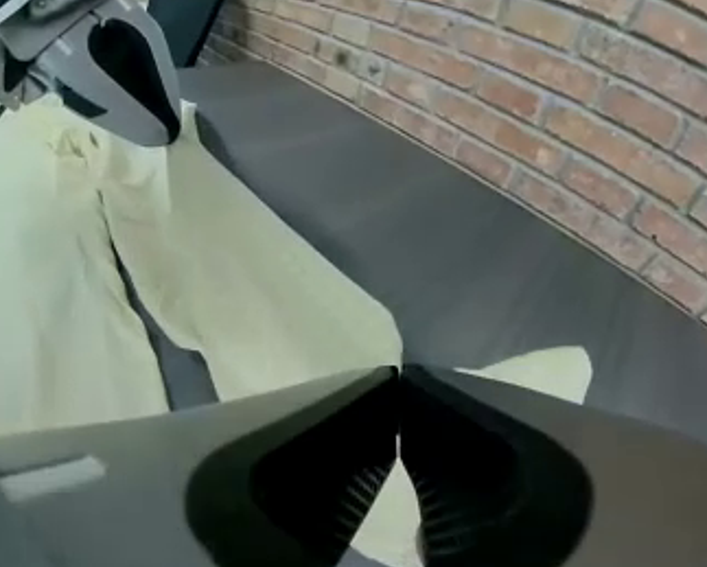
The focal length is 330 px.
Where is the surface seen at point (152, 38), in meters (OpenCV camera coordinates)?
(-0.158, -0.170, 0.187)

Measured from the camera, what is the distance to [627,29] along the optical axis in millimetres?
243

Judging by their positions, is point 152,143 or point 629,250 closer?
point 152,143

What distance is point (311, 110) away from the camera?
580 mm

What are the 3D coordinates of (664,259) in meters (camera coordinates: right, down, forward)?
(0.441, -0.011, 0.355)

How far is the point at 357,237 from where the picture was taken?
0.37 meters

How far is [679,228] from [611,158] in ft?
0.46

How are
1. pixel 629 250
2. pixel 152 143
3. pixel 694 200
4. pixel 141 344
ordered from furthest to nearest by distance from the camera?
pixel 629 250 → pixel 694 200 → pixel 141 344 → pixel 152 143

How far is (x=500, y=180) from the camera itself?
19.08 inches

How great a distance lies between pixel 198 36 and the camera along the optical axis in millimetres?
682

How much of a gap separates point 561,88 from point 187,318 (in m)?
0.52

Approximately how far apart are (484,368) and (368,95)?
1.804 ft

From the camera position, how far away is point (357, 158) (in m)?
0.49

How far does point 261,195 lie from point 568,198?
0.44 m

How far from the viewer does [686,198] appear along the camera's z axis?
11.66 inches

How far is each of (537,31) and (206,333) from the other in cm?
53.3

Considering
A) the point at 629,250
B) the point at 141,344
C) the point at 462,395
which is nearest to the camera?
the point at 462,395

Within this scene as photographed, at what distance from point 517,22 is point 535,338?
1.396 feet

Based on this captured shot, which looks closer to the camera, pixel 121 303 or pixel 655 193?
pixel 121 303

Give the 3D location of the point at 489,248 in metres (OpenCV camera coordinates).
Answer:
(0.171, -0.040, 0.395)

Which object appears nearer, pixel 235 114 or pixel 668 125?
pixel 668 125

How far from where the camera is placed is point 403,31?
18.17 inches

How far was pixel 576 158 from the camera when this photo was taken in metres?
0.38
